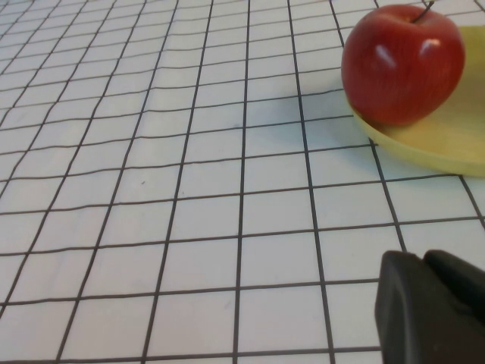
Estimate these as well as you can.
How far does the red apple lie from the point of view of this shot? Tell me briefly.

Looks like 0.291 meters.

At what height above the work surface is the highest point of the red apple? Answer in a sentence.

Its top is 0.078 meters up.

